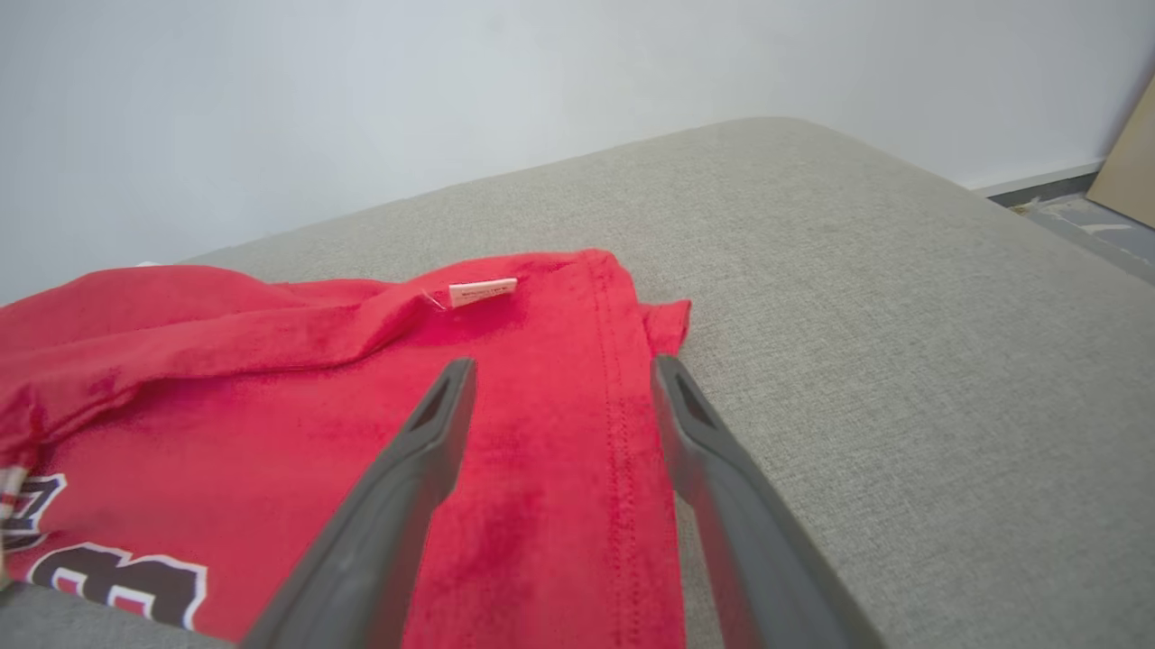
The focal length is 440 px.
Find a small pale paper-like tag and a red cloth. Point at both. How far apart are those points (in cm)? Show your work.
Small pale paper-like tag: at (466, 294), depth ~ 18.4 cm
Red cloth: at (210, 390), depth ~ 17.3 cm
Difference in the image plane ~ 10.9 cm
Depth difference = 18.4 - 17.3 = 1.1 cm
Distance = sqrt(difference in the image plane**2 + depth difference**2) = sqrt(10.9**2 + 1.1**2) = 11.0 cm
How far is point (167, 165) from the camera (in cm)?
49.2
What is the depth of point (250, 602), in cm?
12.6
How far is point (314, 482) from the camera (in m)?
0.149
